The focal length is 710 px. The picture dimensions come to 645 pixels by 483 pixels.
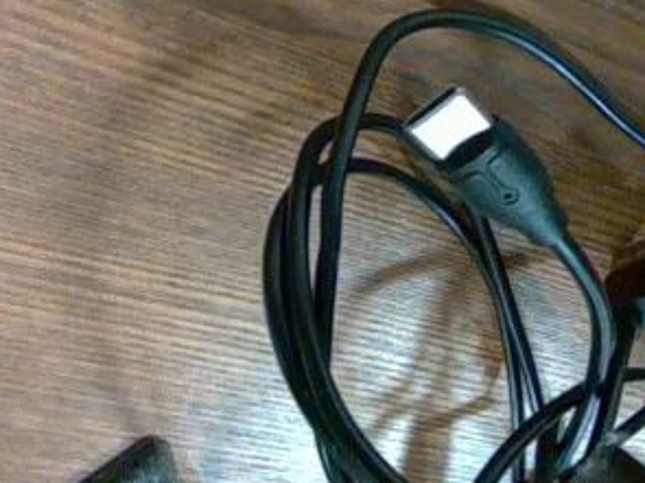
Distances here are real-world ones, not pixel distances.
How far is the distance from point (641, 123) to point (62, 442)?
150 millimetres

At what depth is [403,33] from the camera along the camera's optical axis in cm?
13.5

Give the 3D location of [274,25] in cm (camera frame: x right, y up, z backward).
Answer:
(-0.9, 4.0, -13.3)

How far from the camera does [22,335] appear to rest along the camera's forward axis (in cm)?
15.4

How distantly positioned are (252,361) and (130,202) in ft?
0.153

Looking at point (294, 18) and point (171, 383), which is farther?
point (171, 383)

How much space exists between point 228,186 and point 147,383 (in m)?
0.050

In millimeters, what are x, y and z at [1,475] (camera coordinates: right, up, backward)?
(-72, -53, -168)

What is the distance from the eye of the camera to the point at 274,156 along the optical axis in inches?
5.69

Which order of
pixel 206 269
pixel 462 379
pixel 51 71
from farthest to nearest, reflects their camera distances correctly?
pixel 462 379
pixel 206 269
pixel 51 71

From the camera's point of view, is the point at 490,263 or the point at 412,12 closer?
the point at 412,12

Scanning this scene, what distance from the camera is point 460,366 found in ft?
0.578

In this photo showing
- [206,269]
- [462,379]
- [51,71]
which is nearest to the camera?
[51,71]

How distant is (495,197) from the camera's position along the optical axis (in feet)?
0.428

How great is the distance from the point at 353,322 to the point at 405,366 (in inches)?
0.77

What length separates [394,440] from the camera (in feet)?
0.602

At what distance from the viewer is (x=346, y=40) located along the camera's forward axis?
136 millimetres

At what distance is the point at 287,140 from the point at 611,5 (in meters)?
0.073

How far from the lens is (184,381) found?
0.165 m

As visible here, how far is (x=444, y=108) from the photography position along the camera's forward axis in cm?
12.5

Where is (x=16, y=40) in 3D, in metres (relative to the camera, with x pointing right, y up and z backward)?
(-0.053, 0.035, -0.128)

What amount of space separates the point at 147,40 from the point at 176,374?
0.074 meters
